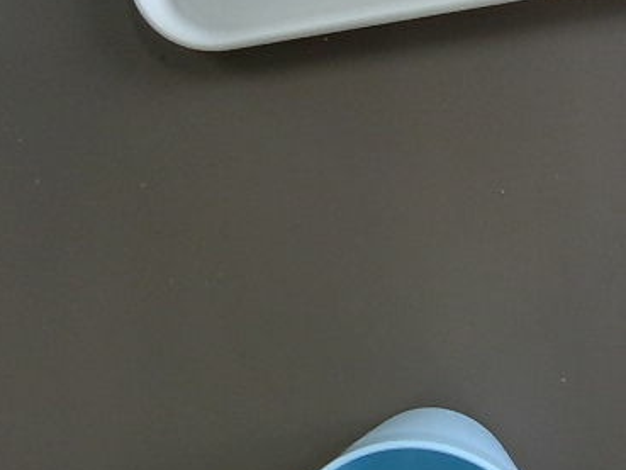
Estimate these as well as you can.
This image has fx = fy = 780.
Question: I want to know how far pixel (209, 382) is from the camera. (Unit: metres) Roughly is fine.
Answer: 0.30 m

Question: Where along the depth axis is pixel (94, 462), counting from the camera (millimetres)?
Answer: 313 mm

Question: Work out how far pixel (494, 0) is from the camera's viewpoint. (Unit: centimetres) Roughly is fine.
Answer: 27 cm

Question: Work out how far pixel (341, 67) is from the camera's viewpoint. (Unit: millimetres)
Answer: 290 mm

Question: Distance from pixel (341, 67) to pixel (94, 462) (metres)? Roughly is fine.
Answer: 0.18 m

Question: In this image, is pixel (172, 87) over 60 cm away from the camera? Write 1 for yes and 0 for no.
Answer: 0

